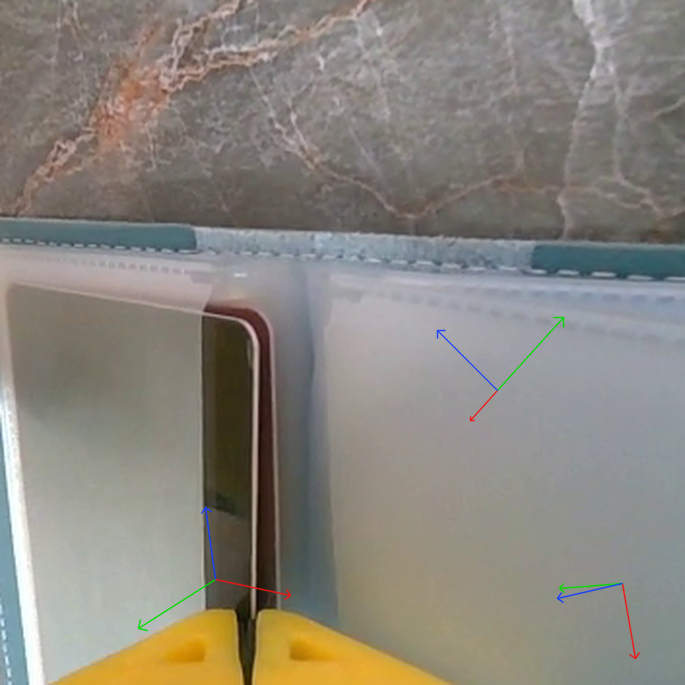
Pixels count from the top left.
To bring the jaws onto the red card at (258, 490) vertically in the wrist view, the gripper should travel 0.015 m up.
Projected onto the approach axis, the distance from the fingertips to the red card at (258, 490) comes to 0.013 m.
